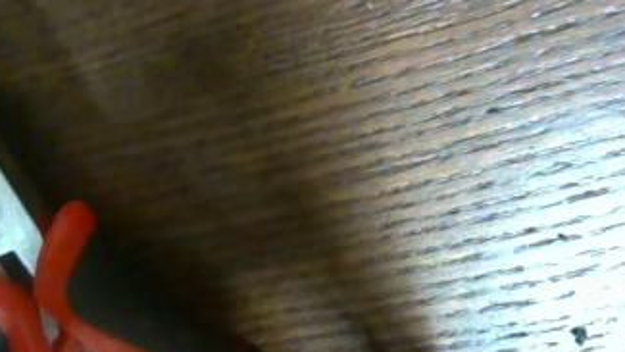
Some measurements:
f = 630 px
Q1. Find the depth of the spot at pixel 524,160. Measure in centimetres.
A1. 8 centimetres

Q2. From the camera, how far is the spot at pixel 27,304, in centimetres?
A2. 8 centimetres

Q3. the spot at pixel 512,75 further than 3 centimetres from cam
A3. Yep

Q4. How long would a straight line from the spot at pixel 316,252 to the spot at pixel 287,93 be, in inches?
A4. 1 inch

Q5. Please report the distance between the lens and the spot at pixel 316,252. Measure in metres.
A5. 0.09 metres

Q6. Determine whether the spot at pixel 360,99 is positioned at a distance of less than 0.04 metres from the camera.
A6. Nope

